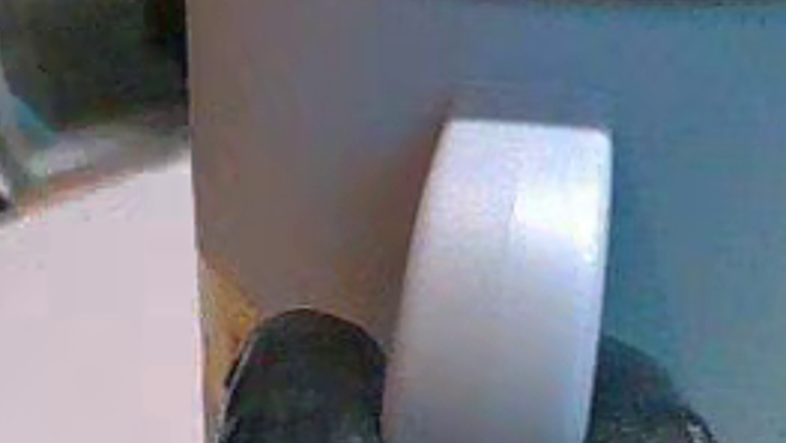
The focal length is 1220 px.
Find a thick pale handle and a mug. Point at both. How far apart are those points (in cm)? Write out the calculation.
Thick pale handle: pixel (497, 330), depth ≈ 7.4 cm
Mug: pixel (557, 76), depth ≈ 9.0 cm
Gap in the image plane ≈ 1.9 cm
Depth gap = 9.0 - 7.4 = 1.6 cm
Distance = sqrt(gap in the image plane^2 + depth gap^2) = sqrt(1.9^2 + 1.6^2) = 2.5 cm
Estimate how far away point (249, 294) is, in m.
0.119
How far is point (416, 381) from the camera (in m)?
0.074
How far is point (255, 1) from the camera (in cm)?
10.3
